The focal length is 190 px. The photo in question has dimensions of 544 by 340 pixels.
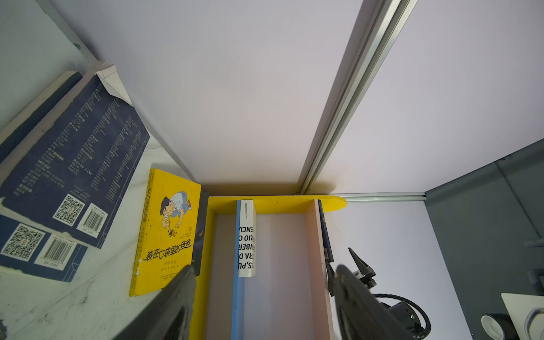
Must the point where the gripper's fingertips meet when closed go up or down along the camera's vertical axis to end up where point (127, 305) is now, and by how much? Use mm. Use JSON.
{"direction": "down", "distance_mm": 161}

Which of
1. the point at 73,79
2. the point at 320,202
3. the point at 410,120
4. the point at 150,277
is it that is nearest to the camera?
the point at 73,79

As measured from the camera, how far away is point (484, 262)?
77.3cm

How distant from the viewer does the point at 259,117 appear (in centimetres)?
41.0

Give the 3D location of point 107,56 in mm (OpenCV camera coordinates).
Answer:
(-239, -155, 287)

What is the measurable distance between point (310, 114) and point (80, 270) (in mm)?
424

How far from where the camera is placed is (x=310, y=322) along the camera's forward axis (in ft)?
2.27

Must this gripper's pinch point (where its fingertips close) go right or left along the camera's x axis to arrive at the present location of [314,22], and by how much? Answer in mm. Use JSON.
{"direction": "right", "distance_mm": 63}

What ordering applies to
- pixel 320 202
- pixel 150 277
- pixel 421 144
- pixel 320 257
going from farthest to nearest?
pixel 320 202, pixel 320 257, pixel 421 144, pixel 150 277

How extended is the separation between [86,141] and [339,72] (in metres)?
0.36

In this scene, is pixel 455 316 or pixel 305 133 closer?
pixel 305 133

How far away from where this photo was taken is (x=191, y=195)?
18.64 inches

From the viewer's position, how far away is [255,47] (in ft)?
0.91

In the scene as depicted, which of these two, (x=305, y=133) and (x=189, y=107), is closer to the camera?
(x=189, y=107)

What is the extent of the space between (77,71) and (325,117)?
392 millimetres

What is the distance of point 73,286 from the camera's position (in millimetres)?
227

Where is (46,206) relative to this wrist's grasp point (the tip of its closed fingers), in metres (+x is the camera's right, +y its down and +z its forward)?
(-0.207, -0.016, 0.086)

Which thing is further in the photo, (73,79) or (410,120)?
(410,120)

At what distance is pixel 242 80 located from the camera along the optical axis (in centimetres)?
32.9

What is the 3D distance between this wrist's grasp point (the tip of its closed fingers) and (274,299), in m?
0.75

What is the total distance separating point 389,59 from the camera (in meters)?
0.29

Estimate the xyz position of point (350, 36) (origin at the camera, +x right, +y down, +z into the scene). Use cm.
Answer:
(11.6, -17.0, 26.6)

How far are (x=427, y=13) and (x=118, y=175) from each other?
45.8 cm

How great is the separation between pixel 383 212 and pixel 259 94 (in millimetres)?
794

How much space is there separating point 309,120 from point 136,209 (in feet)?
1.22

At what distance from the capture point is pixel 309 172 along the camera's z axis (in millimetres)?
598

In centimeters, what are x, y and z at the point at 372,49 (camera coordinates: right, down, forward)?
(14.1, -14.6, 25.5)
